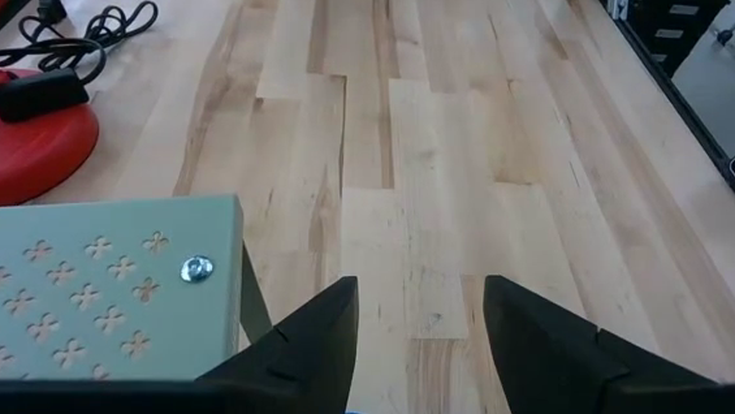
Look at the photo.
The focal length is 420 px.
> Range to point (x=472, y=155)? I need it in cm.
Point (x=472, y=155) sits about 38.5 cm away.
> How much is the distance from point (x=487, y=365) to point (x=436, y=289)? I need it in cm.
approx 6.0 cm
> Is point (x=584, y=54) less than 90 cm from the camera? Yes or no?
yes
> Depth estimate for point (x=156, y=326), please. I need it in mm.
That's 113 mm.
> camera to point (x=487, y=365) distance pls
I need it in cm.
Maybe 26.3 cm.
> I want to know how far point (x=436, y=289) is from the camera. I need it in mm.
Roughly 295 mm.
